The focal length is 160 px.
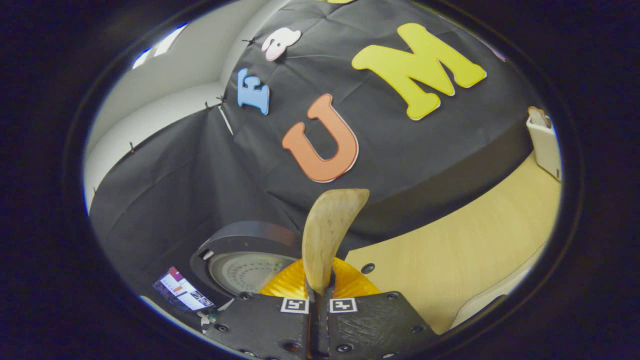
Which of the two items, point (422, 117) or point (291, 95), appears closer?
point (422, 117)

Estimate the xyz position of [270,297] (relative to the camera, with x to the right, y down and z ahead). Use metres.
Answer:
(-0.025, 0.063, 0.069)

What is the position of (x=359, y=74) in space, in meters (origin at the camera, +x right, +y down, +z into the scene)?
(0.137, -0.446, 0.390)

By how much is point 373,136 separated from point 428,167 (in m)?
0.218

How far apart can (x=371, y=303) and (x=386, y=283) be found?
0.444 meters

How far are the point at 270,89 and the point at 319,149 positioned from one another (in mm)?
438

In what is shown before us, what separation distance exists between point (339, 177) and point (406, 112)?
0.382 metres

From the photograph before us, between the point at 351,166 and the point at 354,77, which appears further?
the point at 351,166

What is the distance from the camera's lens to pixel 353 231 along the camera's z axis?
2.615 ft

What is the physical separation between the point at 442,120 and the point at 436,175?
8.07 inches

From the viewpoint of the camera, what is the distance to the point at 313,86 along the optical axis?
1.676 feet

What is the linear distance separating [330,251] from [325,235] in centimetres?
1.2

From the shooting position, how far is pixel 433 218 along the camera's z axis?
525mm

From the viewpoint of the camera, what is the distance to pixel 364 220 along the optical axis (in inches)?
28.64

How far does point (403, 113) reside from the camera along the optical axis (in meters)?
0.397

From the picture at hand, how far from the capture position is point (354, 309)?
0.060 m

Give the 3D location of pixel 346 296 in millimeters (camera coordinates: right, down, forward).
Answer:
(17, 67, 78)

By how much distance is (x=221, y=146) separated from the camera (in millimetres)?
852

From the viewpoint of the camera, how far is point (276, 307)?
0.061m

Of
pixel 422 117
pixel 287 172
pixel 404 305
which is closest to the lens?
pixel 404 305

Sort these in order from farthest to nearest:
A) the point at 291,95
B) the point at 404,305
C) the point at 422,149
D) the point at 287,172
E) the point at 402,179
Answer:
1. the point at 287,172
2. the point at 291,95
3. the point at 402,179
4. the point at 422,149
5. the point at 404,305

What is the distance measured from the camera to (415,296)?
0.911 ft

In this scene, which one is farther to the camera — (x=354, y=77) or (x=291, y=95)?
(x=291, y=95)
